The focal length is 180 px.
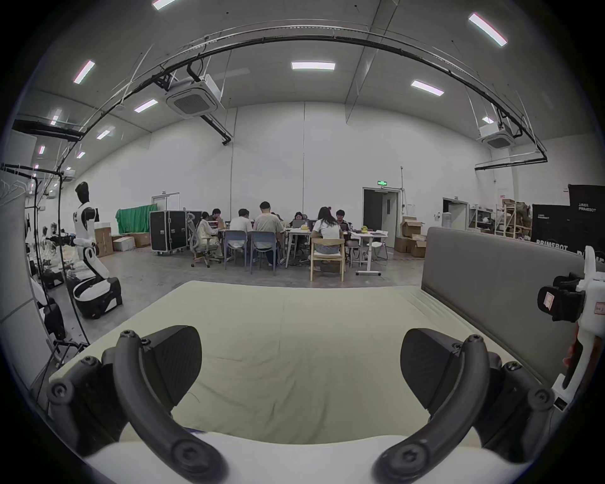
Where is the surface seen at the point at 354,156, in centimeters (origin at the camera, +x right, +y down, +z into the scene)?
(182.9, -306.9, 570.4)

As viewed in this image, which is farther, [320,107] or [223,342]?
[320,107]

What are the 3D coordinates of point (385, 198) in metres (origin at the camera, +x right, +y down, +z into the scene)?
(3.310, -1.792, 6.537)

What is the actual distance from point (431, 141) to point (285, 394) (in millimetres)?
8808

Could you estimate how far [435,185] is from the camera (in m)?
5.77

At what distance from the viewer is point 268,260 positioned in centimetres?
373.2

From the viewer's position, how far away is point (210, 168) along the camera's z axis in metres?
5.82

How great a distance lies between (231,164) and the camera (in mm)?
5802

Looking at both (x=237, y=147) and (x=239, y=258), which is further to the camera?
(x=237, y=147)

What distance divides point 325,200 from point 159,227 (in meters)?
5.30

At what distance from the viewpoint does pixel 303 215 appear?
16.747ft

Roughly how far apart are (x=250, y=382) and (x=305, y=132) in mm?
6771

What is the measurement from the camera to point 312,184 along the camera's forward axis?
5.88 m

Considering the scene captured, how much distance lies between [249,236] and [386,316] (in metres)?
3.02

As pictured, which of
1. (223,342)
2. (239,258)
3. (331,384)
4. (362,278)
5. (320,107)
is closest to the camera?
(331,384)

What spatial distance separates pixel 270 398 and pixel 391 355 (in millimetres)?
502

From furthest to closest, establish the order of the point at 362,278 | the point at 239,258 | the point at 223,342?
the point at 239,258 → the point at 362,278 → the point at 223,342

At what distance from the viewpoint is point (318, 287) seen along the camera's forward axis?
2666 millimetres

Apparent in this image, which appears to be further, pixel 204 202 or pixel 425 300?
pixel 204 202

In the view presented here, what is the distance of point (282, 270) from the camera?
352.7 cm

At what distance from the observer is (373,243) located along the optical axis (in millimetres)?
4414

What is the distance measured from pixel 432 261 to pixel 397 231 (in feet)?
18.76

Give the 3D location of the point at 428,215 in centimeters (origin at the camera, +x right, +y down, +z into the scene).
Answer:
(496.9, -110.7, 596.0)
